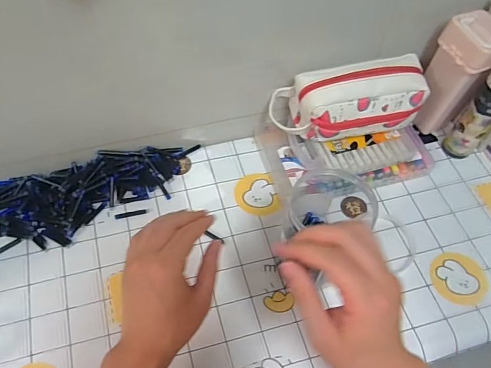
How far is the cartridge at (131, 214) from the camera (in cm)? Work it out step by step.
Edge pixels: (114, 217), (148, 210)
Physical span ≈ 5.1 cm
Span in the image = √((148 - 114)² + (217 - 210)²) = 35 px
Focal length ≈ 380 px
Depth = focal length · physical span / span in the image = 380 · 5.1 / 35 = 55.4 cm
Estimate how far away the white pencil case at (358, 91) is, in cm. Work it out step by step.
Edge pixels: (268, 116), (428, 86)
Physical span ≈ 23.9 cm
Span in the image = √((428 - 268)² + (116 - 86)²) = 163 px
Depth = focal length · physical span / span in the image = 380 · 23.9 / 163 = 55.7 cm
